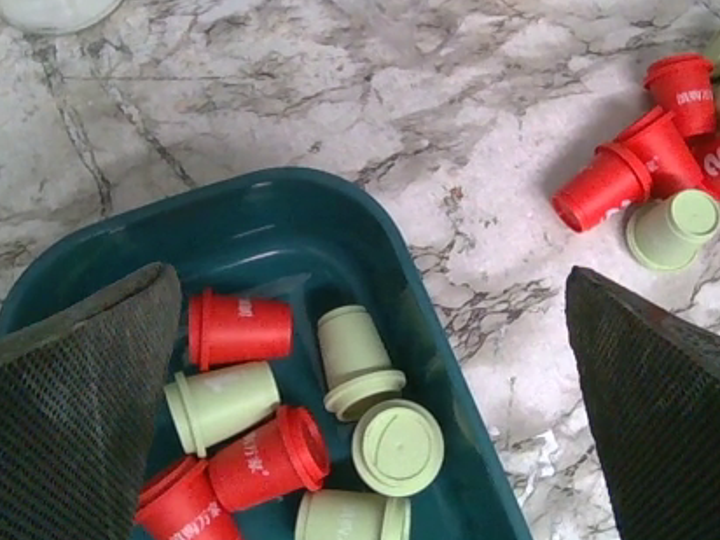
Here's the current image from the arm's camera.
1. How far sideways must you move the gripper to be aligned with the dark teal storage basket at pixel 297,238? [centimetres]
3.2 cm to the left
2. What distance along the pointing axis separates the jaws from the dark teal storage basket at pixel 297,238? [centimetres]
~11.5 cm
